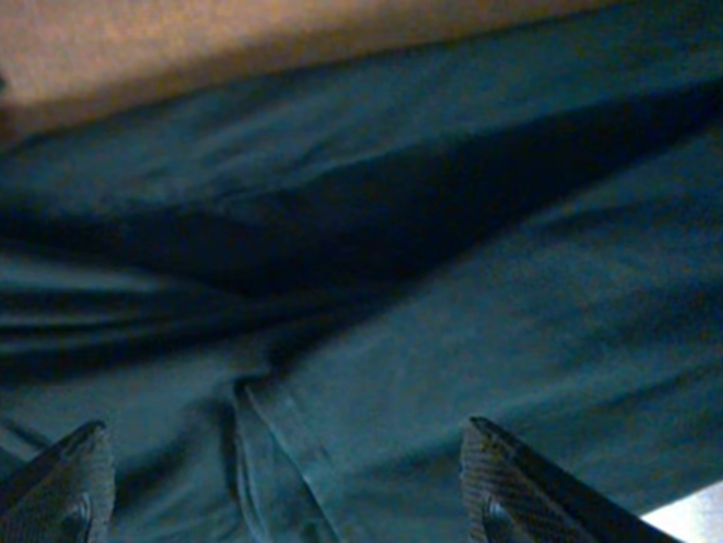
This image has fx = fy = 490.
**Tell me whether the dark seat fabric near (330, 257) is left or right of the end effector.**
Right

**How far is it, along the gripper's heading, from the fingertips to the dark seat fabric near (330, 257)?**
0.131 m

